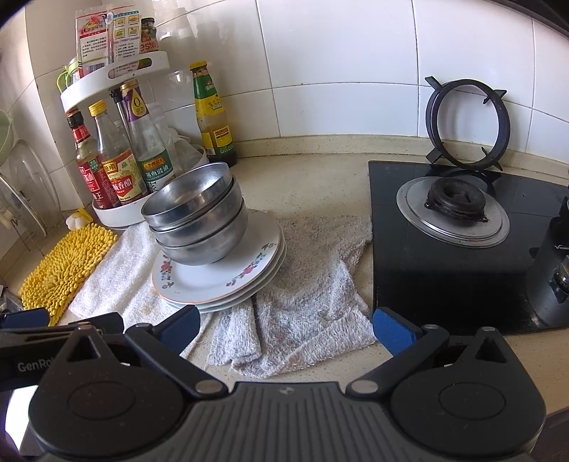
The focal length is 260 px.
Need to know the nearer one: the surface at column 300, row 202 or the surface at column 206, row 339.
surface at column 206, row 339
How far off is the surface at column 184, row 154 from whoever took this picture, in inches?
21.4
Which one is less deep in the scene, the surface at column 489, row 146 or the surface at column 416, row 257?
surface at column 416, row 257
